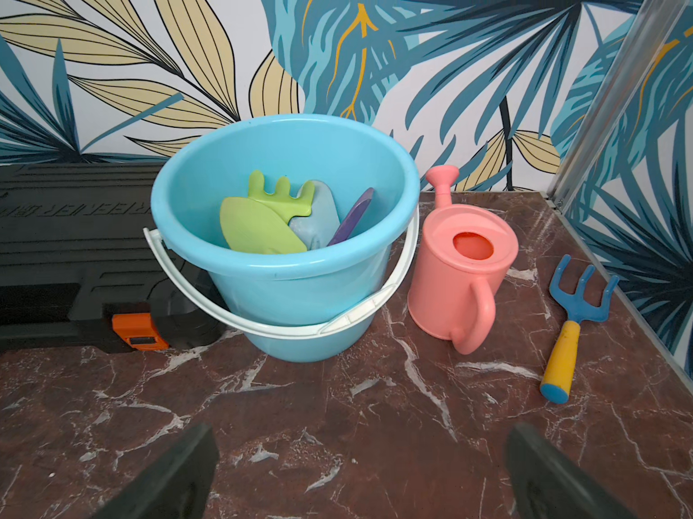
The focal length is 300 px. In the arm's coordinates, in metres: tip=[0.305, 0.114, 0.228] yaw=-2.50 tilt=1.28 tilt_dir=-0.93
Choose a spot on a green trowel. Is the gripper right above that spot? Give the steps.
Green trowel: at (258, 230)
Spot straight below the gripper: below the picture
Gap right in the picture ≈ -0.108 m
Gap up in the picture ≈ 0.219 m
Picture right, in the arm's axes = (cos(yaw), sin(yaw)) = (cos(-2.50), sin(-2.50)) = (-0.801, -0.598)
Picture up, in the arm's axes = (-sin(yaw), cos(yaw)) = (0.598, -0.801)
Move = gap right · picture right + gap up · picture up = -0.108 · (-0.801, -0.598) + 0.219 · (0.598, -0.801) = (0.217, -0.111) m
Target = tip + move = (0.305, 0.114) + (0.217, -0.111) = (0.522, 0.003) m
Length of the move = √(0.217² + (-0.111)²) = 0.244 m
Lined up (within 0.02 m)? 0.244 ≥ 0.02, so no
